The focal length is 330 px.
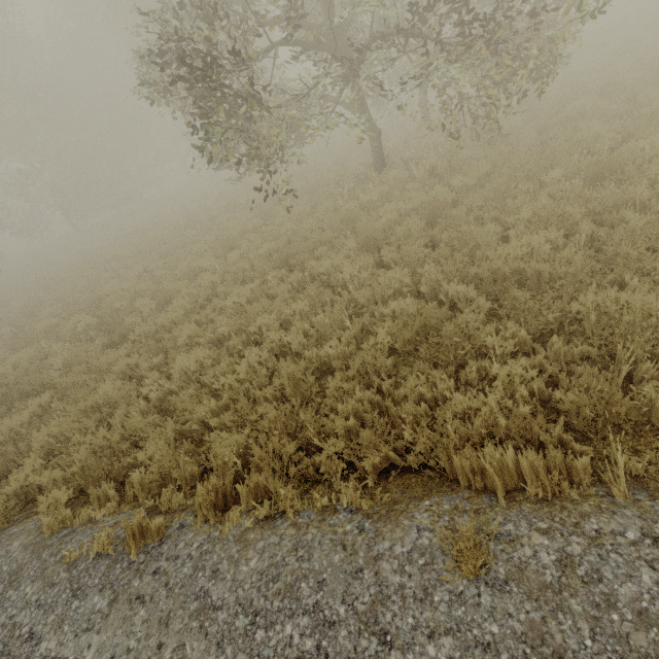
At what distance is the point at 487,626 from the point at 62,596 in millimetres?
3805

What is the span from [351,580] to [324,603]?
246mm

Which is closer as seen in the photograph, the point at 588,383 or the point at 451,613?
the point at 451,613

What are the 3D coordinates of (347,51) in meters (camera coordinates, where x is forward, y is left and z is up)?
(10.24, -0.56, 8.63)

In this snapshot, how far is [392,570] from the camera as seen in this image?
2.45 m

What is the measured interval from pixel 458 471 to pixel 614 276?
10.8 ft

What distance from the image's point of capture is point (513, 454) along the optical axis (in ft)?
9.77

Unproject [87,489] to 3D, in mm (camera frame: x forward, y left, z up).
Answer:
(4578, 3369, -2225)

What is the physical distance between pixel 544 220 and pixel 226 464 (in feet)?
20.4

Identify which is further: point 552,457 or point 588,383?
point 588,383

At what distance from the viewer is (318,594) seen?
2480mm

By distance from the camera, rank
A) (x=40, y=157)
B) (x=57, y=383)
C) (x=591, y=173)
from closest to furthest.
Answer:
(x=591, y=173), (x=57, y=383), (x=40, y=157)

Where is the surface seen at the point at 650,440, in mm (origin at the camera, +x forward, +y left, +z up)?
(3008, -2928, -1010)

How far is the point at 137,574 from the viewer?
3098 mm

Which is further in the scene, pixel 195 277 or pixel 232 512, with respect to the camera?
pixel 195 277

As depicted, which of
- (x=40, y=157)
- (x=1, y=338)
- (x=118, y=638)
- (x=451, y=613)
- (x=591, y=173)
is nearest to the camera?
(x=451, y=613)

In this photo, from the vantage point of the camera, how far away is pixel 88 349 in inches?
332

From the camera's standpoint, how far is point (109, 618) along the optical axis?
2873 mm

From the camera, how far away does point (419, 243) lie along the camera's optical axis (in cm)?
677

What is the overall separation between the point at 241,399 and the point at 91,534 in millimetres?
2180

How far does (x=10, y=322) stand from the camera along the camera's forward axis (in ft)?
42.0

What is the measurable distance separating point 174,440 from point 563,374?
200 inches

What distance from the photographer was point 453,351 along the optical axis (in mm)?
4238
